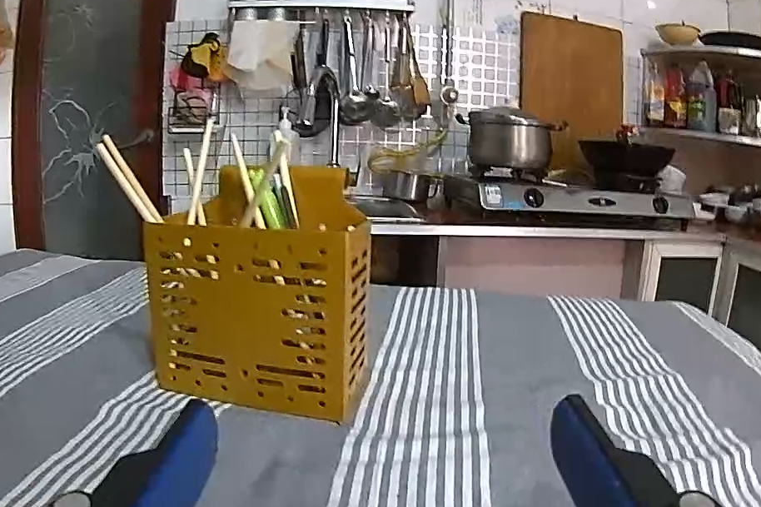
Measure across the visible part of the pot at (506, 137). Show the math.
Real span ~ 16.9 cm
Edge pixels: (508, 169), (511, 107)
Span in the image = sqrt((511 - 508)**2 + (169 - 107)**2) = 62 px
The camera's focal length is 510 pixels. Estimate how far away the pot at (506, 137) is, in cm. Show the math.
Depth = focal length * real span / span in the image = 510 * 16.9 / 62 = 139.0 cm
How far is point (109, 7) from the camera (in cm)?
145.2
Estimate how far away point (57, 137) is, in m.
1.53
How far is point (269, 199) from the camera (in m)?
0.37
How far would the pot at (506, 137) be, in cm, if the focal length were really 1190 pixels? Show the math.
Depth = focal length * real span / span in the image = 1190 * 16.9 / 62 = 324.4 cm
